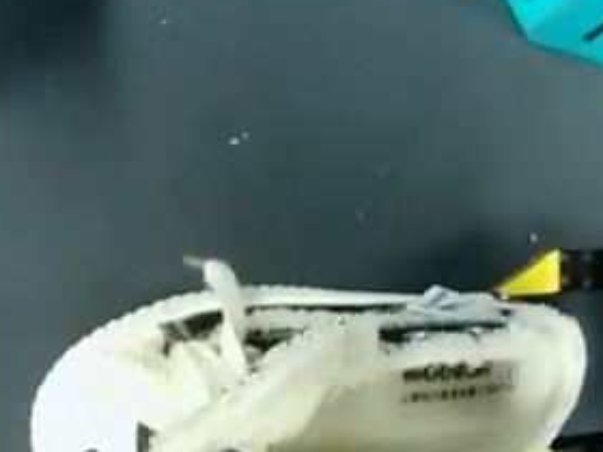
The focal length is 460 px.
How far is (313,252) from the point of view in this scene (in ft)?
0.718

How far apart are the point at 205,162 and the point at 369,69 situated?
11.4 centimetres

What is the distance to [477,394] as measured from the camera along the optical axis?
20.1 cm

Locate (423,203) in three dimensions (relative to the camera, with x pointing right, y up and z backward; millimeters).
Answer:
(67, 14, -245)

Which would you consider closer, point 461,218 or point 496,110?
point 461,218

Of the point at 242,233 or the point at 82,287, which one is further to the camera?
the point at 242,233

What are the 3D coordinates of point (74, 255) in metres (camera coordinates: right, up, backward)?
(-0.100, -0.012, -0.184)

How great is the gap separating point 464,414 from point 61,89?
0.826 ft

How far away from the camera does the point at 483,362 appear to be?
0.205 metres

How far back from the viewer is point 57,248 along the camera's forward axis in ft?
0.598

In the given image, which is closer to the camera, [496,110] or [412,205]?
[412,205]

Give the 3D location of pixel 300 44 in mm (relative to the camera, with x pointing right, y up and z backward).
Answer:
(5, 102, -245)

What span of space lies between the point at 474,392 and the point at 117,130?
21.3cm

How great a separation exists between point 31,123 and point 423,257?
0.689 ft

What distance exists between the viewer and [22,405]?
16.2cm

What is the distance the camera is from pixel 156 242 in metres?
0.197

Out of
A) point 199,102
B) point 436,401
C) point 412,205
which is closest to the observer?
point 436,401

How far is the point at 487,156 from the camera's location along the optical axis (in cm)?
26.9

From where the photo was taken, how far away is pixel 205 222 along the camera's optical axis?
0.206 meters

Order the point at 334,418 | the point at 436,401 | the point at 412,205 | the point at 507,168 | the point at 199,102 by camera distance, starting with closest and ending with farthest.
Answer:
the point at 334,418
the point at 436,401
the point at 199,102
the point at 412,205
the point at 507,168

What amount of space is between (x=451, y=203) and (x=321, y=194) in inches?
3.14

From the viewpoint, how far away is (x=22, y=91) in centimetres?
19.3

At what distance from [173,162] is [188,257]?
4.6 cm
